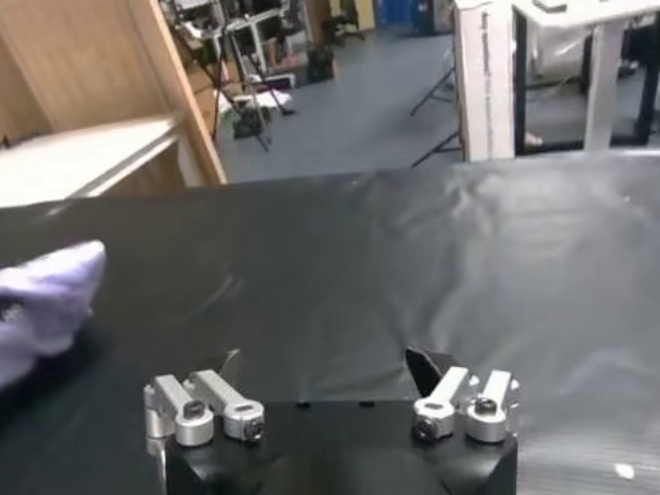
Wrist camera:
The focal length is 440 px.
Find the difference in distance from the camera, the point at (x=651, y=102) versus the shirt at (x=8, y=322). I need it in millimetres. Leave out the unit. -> 1653
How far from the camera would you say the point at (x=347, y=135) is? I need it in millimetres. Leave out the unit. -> 3259
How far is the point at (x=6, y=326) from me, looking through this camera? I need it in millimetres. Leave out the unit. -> 304
